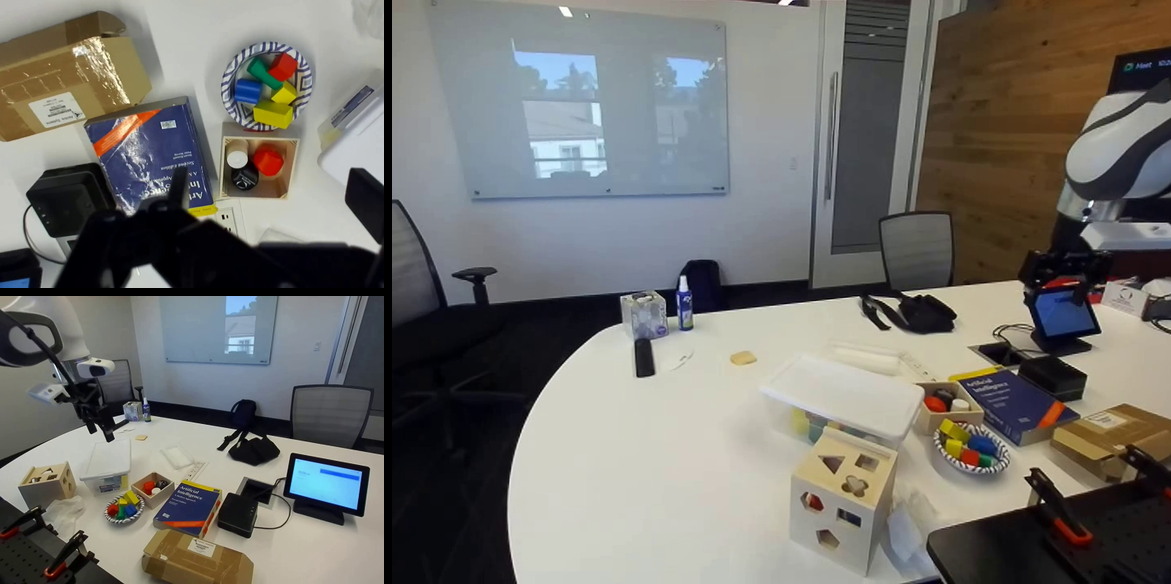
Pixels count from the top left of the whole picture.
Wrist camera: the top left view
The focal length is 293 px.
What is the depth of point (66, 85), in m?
0.474
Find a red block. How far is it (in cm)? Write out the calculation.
Position in the image: (284, 67)
Opposite edges: (273, 60), (293, 74)
Apparent span = sqrt((293 - 273)^2 + (74 - 60)^2) = 24 px
True span ≈ 4.1 cm
Distance = focal length * true span / apparent span = 293 * 4.1 / 24 = 50.1 cm
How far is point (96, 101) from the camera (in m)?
0.492
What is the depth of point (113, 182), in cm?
57.5
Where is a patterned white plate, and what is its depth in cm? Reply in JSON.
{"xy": [228, 89], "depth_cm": 49.6}
